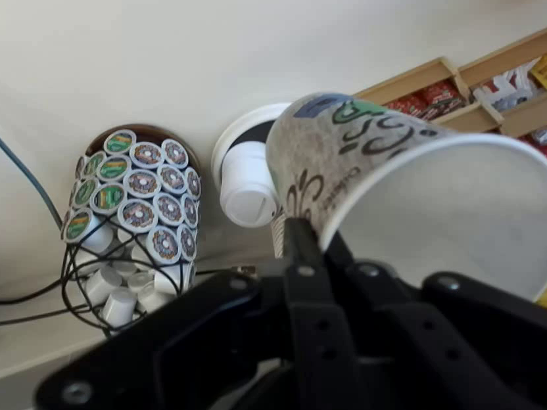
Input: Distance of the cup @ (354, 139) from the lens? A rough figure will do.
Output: Approximately 17 centimetres.
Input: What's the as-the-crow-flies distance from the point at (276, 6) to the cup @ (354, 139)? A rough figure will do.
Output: 54 centimetres
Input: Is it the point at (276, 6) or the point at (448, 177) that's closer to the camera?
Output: The point at (448, 177) is in front.
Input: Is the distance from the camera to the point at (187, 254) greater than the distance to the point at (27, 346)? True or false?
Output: false
